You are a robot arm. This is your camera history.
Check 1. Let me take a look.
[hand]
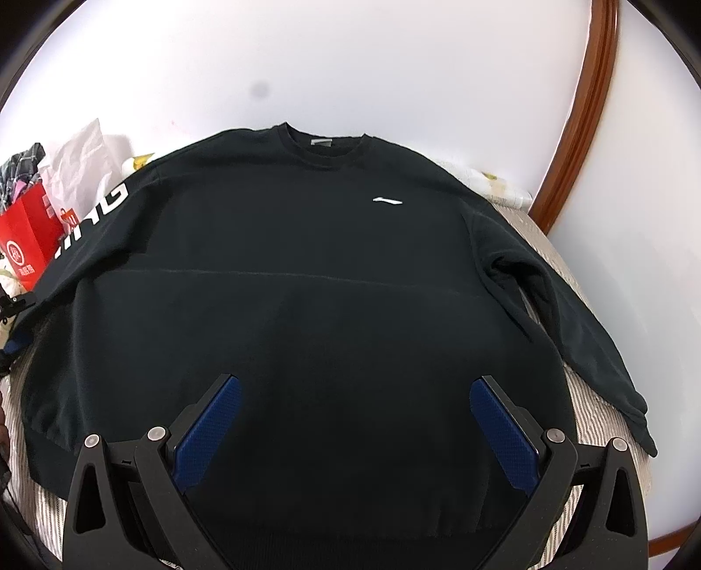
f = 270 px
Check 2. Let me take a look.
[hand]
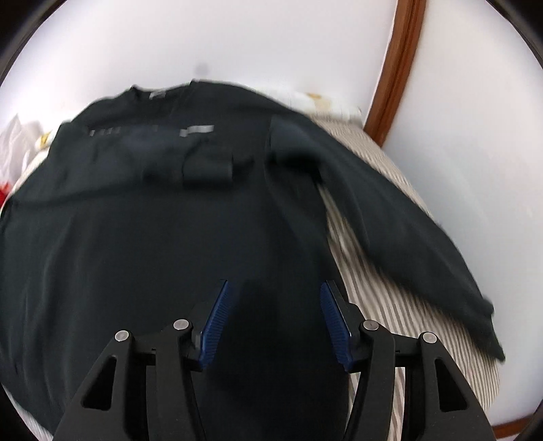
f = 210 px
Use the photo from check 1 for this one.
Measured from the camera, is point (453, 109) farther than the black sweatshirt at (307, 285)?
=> Yep
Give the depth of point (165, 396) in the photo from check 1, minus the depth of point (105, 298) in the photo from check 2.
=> 2.4 centimeters
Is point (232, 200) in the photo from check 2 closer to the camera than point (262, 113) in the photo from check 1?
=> Yep
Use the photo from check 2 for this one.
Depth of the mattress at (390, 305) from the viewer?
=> ~16.3 centimeters
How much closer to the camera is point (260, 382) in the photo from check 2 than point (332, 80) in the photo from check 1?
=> 25.4 centimeters
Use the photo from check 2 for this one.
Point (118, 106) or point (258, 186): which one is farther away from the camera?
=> Point (118, 106)
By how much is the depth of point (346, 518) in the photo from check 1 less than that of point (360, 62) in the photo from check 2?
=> 25.8 centimeters
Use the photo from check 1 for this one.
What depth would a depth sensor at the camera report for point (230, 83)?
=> ~34.6 centimeters
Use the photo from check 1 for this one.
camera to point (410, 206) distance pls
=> ~39.2 centimeters
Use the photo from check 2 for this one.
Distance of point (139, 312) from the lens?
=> ~13.7 centimeters
